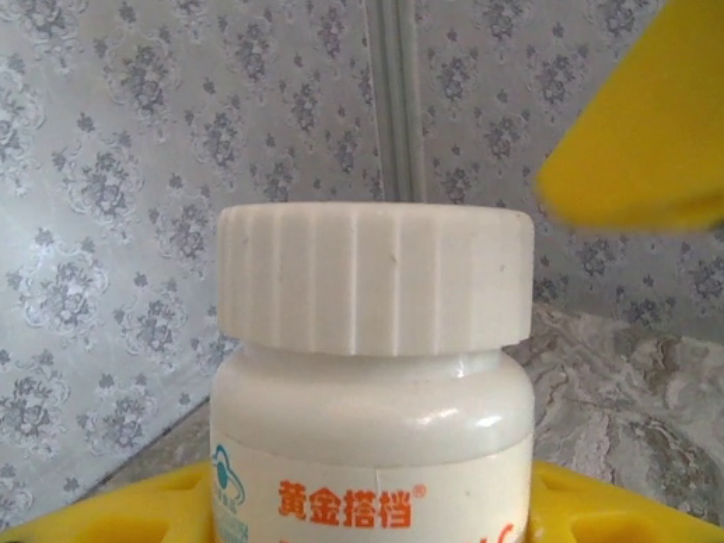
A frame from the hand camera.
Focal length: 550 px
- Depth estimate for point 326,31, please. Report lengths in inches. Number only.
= 22.8
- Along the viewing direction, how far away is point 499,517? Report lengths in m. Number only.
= 0.061
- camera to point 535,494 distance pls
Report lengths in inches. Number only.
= 3.1
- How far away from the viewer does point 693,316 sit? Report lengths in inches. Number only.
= 23.4
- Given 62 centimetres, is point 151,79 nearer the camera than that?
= yes
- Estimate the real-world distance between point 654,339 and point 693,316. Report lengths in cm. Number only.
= 9.3
